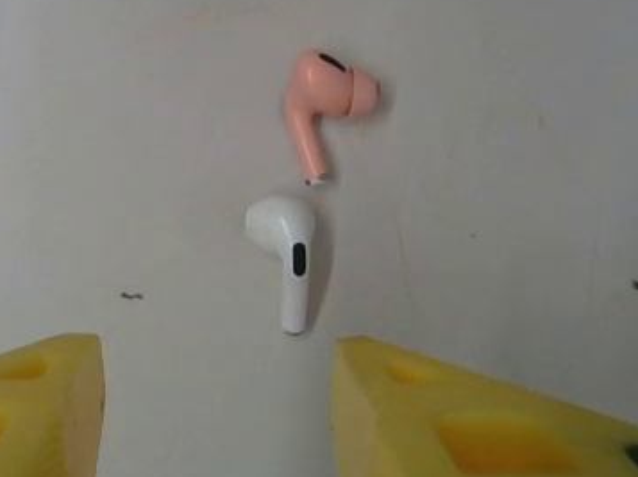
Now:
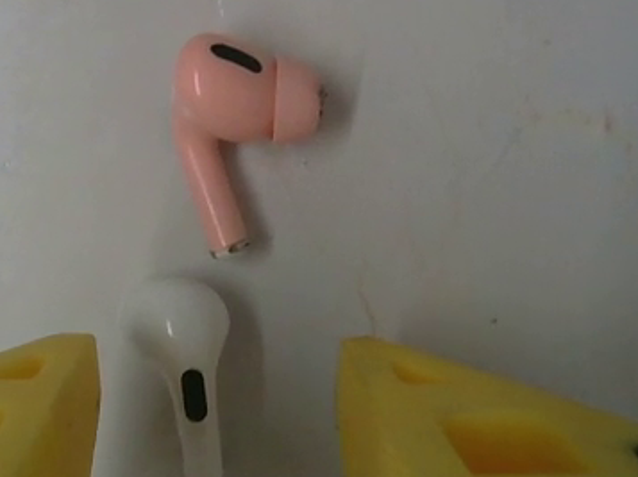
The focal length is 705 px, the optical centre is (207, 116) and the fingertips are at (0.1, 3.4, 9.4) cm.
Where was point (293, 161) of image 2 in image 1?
[355, 130]
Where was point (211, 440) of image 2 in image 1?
[302, 294]
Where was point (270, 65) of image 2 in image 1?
[349, 69]
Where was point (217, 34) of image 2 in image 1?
[319, 49]
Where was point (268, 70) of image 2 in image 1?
[349, 72]
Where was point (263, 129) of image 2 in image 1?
[345, 106]
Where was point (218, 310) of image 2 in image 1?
[309, 214]
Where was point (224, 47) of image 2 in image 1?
[326, 56]
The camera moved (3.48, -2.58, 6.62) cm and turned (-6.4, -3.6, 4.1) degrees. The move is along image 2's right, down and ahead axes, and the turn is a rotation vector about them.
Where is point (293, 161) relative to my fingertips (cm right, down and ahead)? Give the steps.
Match in image 1: (355, 130)
Lens distortion: small
Without the rotation = (355, 130) rotated by (6.4, 3.6, -4.1) degrees = (401, 38)
Shift in y = 38 − 161 = -123 px
Pixels from centre = 38 − 116 = -78 px
Depth = (focal length × move down − pixels from centre × move ahead) ÷ shift = (705 × (-2.58) − (-78) × 6.62) ÷ (-123) = (-1818.9 − (-516.36)) ÷ (-123) = -1302.54 ÷ (-123) = 10.6 cm
Right of the camera = (x − centre x) × depth ÷ focal length = (293 − 207) × 10.6 ÷ 705 = 1.3 cm
Down from the camera = (y − centre y) × depth ÷ focal length = (161 − 116) × 10.6 ÷ 705 = 0.7 cm
Offset = (right, down, depth) − fingertips = (1.3, 0.7, 10.6) − (0.1, 3.4, 9.4) = (1.2, -2.7, 1.2) cm
Would closing now pinch that exact spot? no
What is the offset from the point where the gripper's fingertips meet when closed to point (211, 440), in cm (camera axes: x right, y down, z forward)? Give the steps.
Match in image 1: (302, 294)
Lens distortion: small
Without the rotation = (302, 294) rotated by (6.4, 3.6, -4.1) degrees = (355, 205)
Shift in y = 205 − 440 = -235 px
Pixels from centre = 205 − 116 = 89 px
Depth = (focal length × move down − pixels from centre × move ahead) ÷ shift = (705 × (-2.58) − 89 × 6.62) ÷ (-235) = (-1818.9 − 589.18) ÷ (-235) = -2408.08 ÷ (-235) = 10.2 cm
Right of the camera = (x − centre x) × depth ÷ focal length = (211 − 207) × 10.2 ÷ 705 = 0.1 cm
Down from the camera = (y − centre y) × depth ÷ focal length = (440 − 116) × 10.2 ÷ 705 = 4.7 cm
Offset = (right, down, depth) − fingertips = (0.1, 4.7, 10.2) − (0.1, 3.4, 9.4) = (0.0, 1.3, 0.8) cm
Would closing now pinch that exact spot? maybe
